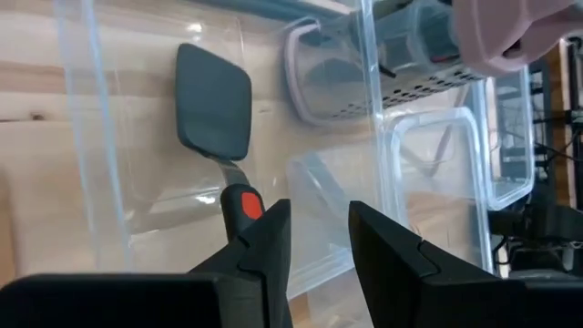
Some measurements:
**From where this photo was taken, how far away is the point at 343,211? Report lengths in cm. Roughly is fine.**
About 43cm.

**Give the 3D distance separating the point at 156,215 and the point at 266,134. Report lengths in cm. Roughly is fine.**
Close to 15cm.

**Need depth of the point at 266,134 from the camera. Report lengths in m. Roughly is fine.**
That's 0.36m.

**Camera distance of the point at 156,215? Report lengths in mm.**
Roughly 271mm from the viewpoint.

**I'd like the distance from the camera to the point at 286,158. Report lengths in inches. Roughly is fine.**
15in from the camera.

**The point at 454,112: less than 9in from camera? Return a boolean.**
False

